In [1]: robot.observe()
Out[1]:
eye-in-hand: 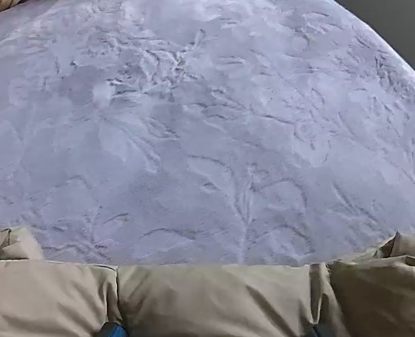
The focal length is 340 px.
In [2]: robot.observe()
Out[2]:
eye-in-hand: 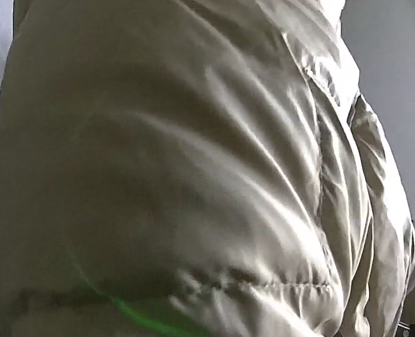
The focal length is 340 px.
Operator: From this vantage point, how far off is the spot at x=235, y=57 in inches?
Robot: approximately 3.7 inches
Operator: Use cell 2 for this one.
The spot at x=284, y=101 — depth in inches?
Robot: approximately 4.0 inches
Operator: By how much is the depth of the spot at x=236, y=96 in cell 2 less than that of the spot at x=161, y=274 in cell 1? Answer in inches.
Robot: 1.1 inches
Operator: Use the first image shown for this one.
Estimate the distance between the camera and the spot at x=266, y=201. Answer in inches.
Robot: approximately 8.4 inches
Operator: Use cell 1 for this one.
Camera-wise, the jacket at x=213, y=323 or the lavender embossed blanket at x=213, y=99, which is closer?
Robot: the jacket
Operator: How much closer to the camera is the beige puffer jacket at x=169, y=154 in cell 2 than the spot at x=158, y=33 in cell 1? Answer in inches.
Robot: 10.0 inches
